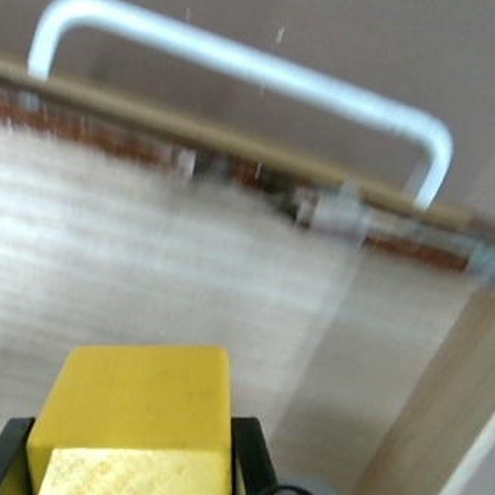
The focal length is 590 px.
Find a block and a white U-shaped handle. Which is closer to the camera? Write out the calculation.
Block: at (129, 448), depth ~ 13.3 cm
White U-shaped handle: at (74, 9), depth ~ 20.0 cm
Depths: 13.3 < 20.0
Closer to the camera: block
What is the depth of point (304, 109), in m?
0.366
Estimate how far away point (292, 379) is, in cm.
30.5
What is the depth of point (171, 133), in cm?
19.8
